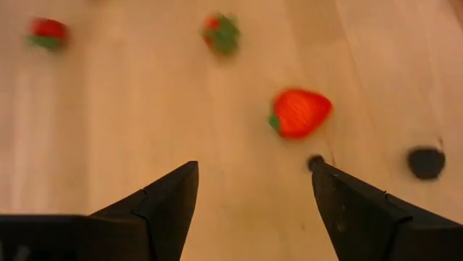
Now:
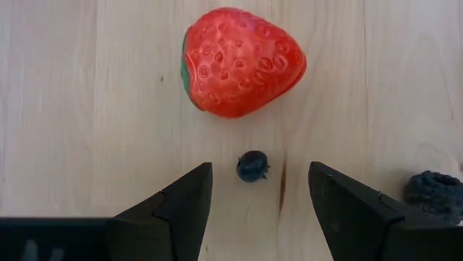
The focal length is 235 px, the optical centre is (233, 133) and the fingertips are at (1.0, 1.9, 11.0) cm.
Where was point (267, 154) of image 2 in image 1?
[322, 156]
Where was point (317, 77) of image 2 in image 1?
[339, 108]
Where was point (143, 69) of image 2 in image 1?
[244, 124]
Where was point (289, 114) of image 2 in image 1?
[329, 132]
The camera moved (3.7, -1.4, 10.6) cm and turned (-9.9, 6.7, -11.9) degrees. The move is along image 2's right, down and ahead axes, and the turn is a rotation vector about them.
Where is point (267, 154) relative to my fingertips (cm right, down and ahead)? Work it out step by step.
Same point in image 1: (322, 156)
Lens distortion: small
Corrected for the turn = (322, 156) rotated by (9.9, -6.7, 11.9) degrees = (289, 130)
Disparity in y = 130 - 154 = -24 px
Pixels from centre = 130 - 133 = -3 px
Depth = (focal length * move down - pixels from centre * move ahead) / disparity = (235 * (-1.4) - (-3) * 10.6) / (-24) = (-329 - (-31.8)) / (-24) = -297.2 / (-24) = 12.4 cm
Right of the camera = (x - centre x) * depth / focal length = (267 - 233) * 12.4 / 235 = 1.8 cm
Down from the camera = (y - centre y) * depth / focal length = (154 - 133) * 12.4 / 235 = 1.1 cm
Offset = (right, down, depth) - fingertips = (1.8, 1.1, 12.4) - (1.0, 1.9, 11.0) = (0.8, -0.8, 1.4) cm
Between the fingers? no
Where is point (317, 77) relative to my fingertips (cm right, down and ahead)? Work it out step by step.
Same point in image 1: (339, 108)
Lens distortion: small
Corrected for the turn = (339, 108) rotated by (9.9, -6.7, 11.9) degrees = (317, 88)
Disparity in y = 88 - 77 = 11 px
Pixels from centre = 88 - 133 = -45 px
Depth = (focal length * move down - pixels from centre * move ahead) / disparity = (235 * (-1.4) - (-45) * 10.6) / 11 = (-329 - (-477)) / 11 = 148 / 11 = 13.5 cm
Right of the camera = (x - centre x) * depth / focal length = (317 - 233) * 13.5 / 235 = 4.8 cm
Down from the camera = (y - centre y) * depth / focal length = (77 - 133) * 13.5 / 235 = -3.2 cm
Offset = (right, down, depth) - fingertips = (4.8, -3.2, 13.5) - (1.0, 1.9, 11.0) = (3.8, -5.1, 2.5) cm
Between the fingers? no
